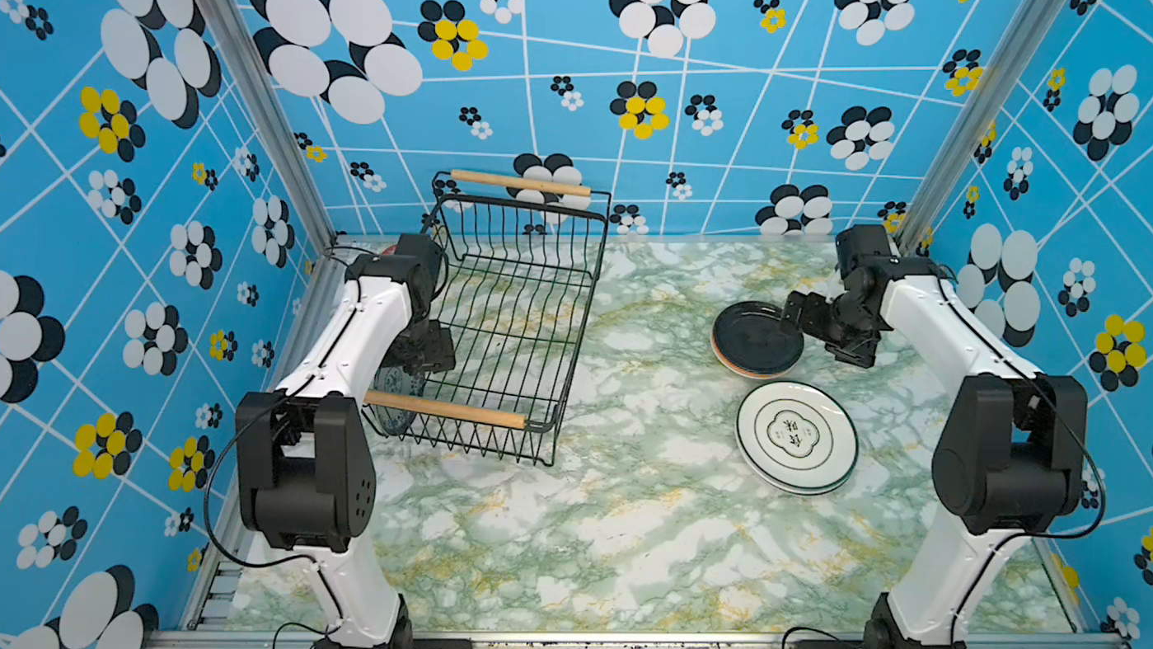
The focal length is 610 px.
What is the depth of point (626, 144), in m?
1.110
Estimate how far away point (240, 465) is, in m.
0.486
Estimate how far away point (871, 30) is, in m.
0.938
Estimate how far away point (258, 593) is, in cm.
81.5
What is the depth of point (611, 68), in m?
0.984
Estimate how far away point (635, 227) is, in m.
1.252
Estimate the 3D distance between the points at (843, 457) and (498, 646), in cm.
55.4
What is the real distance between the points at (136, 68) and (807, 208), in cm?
111.4
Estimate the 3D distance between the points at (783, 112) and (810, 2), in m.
0.191
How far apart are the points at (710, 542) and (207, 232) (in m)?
0.854
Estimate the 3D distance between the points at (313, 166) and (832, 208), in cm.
100.5
